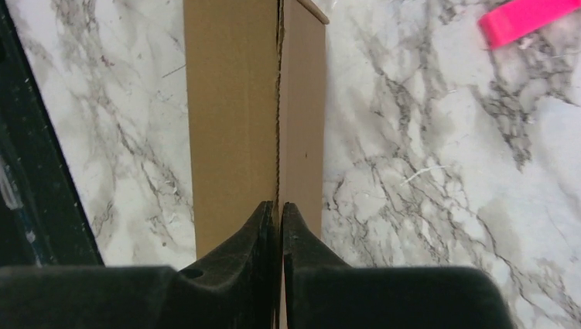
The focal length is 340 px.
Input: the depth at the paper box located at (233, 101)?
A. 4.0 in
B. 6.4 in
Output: B. 6.4 in
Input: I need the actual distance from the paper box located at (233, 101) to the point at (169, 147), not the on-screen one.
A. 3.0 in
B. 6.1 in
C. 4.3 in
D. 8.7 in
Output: B. 6.1 in
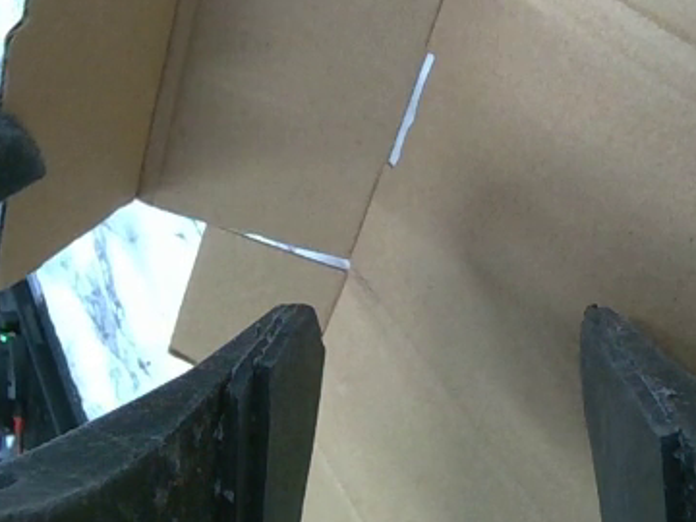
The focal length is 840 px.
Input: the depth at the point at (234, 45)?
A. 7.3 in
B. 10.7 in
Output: A. 7.3 in
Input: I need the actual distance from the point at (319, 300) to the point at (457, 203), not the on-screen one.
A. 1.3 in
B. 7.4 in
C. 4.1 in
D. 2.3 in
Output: D. 2.3 in
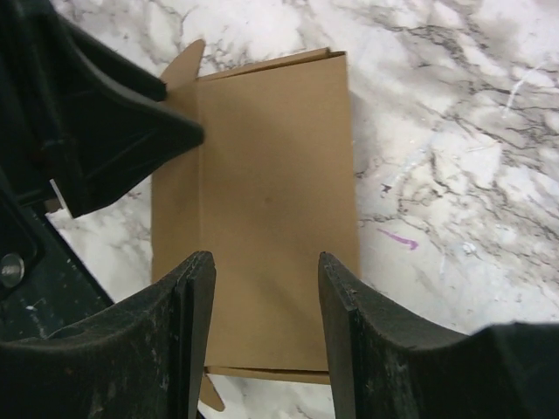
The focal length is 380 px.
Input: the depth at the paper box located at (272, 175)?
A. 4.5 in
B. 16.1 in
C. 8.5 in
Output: C. 8.5 in
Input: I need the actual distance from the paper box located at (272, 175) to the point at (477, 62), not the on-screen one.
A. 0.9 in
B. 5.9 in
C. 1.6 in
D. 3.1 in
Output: B. 5.9 in
